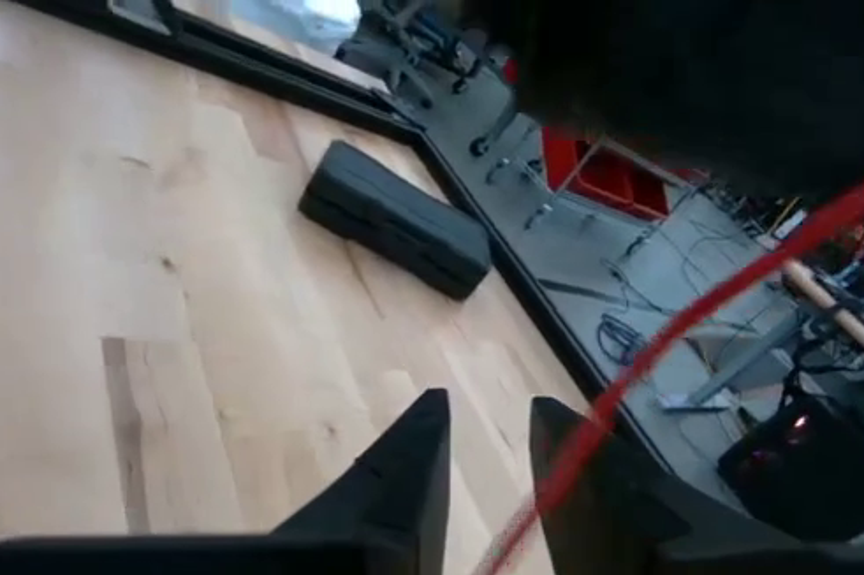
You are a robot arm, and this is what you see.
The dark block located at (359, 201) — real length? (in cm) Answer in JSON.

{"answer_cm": 15.2}

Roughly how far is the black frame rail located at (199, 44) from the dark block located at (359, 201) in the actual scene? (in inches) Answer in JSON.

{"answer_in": 9.0}

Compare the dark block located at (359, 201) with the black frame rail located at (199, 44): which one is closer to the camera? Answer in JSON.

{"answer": "dark block"}

